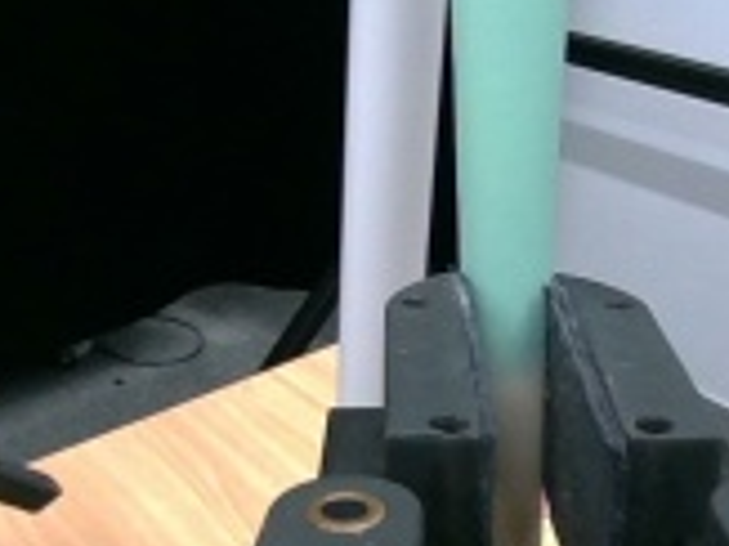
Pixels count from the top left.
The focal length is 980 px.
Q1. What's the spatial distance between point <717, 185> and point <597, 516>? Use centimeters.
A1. It comes to 157.9 cm.

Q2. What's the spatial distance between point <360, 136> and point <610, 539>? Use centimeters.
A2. It comes to 13.2 cm.

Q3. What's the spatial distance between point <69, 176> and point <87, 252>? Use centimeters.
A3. It comes to 14.9 cm.

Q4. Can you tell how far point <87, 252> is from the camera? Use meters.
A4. The depth is 1.717 m.

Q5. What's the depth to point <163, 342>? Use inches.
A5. The depth is 76.2 in.

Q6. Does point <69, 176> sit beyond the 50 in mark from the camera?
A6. yes

